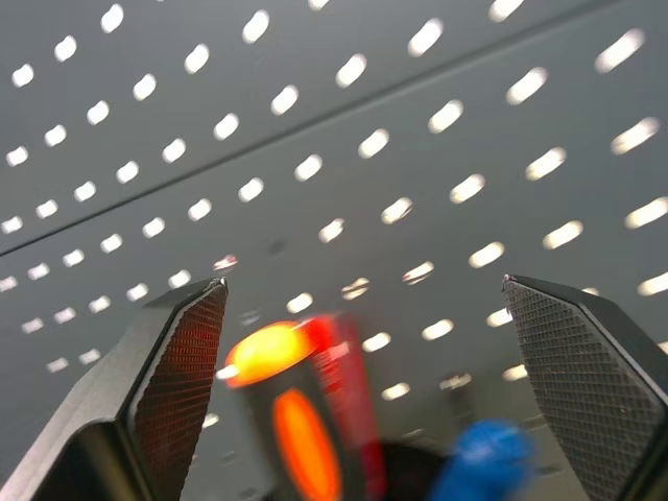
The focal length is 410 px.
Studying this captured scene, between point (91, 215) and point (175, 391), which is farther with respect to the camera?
point (91, 215)

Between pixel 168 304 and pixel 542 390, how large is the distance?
3.16 inches

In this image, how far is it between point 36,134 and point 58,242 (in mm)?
54

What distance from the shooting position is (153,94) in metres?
0.176

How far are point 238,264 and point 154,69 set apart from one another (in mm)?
91

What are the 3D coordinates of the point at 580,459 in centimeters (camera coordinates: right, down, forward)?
(4.5, 3.8, 7.4)

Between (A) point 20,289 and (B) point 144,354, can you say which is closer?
(B) point 144,354

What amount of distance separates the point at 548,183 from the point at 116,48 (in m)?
0.183

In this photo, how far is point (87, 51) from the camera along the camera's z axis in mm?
177

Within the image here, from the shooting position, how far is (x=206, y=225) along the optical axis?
188 millimetres

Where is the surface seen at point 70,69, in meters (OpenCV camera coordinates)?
(-0.117, -0.082, 0.181)

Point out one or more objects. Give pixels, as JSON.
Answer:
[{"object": "red handle", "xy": [343, 397]}, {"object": "orange-and-black screwdriver handle", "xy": [273, 391]}]

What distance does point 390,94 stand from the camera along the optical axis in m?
0.154

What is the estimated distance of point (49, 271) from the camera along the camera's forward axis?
0.217m

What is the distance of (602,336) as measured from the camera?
0.227 ft

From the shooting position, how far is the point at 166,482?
0.067 m

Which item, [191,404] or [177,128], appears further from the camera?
[177,128]

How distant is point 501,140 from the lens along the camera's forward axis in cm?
14.8
